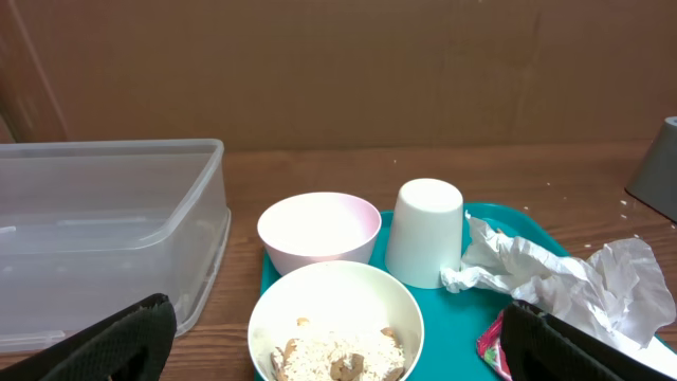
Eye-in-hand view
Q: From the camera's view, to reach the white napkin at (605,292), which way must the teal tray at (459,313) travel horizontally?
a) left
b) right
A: b
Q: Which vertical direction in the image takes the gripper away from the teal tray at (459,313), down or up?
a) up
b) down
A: a
